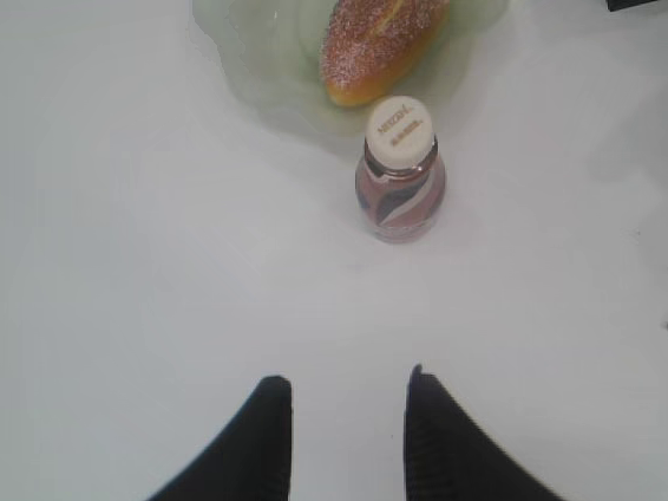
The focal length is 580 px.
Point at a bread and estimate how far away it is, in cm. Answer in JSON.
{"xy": [377, 38], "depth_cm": 38.6}
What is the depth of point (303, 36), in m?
0.455
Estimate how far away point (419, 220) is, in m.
0.354
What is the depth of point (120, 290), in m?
0.449
